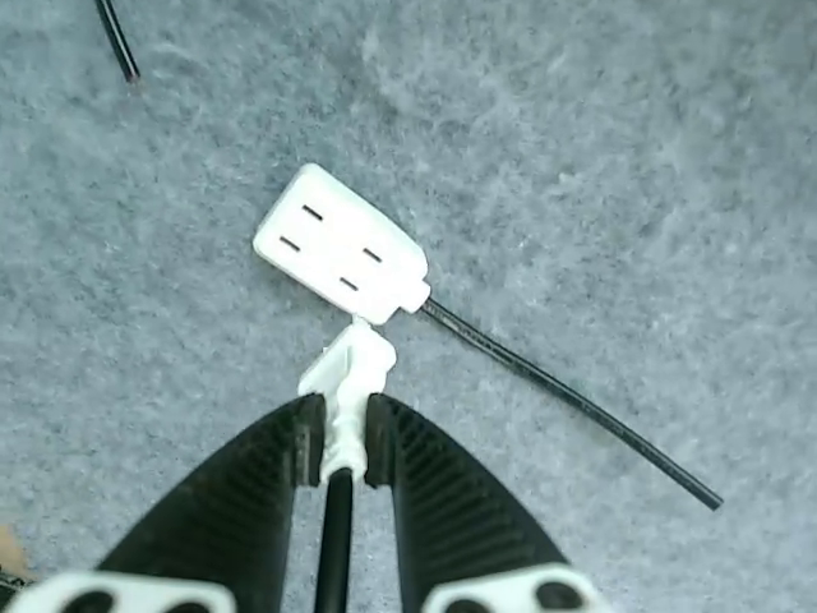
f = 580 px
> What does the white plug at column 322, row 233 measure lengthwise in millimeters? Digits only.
57
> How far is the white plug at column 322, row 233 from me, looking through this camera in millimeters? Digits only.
179
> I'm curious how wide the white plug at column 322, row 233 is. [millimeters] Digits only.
33
